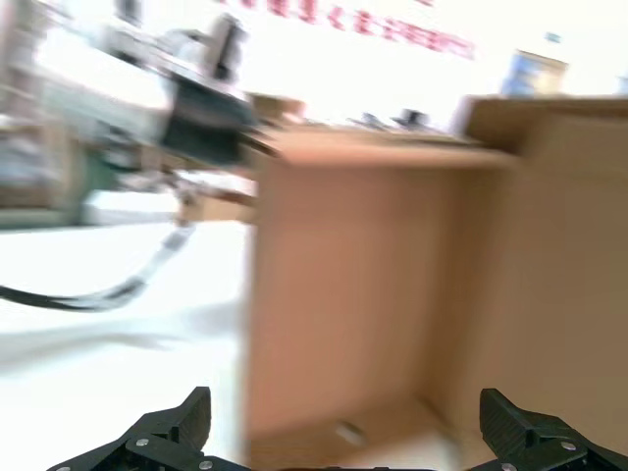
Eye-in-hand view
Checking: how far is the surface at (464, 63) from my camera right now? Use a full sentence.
From the lens, the surface at (464, 63) is about 190.1in away.

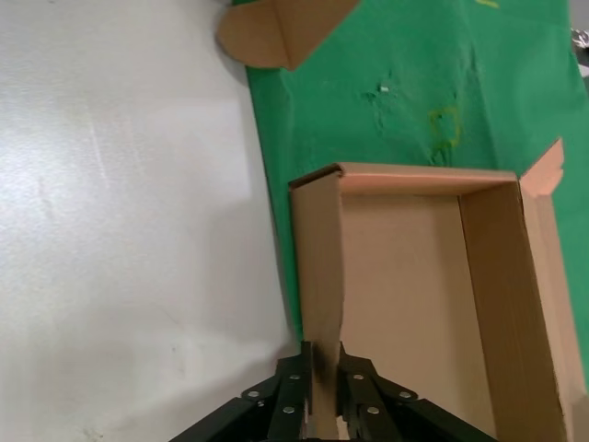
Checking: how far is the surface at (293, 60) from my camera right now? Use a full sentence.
From the lens, the surface at (293, 60) is about 8.6in away.

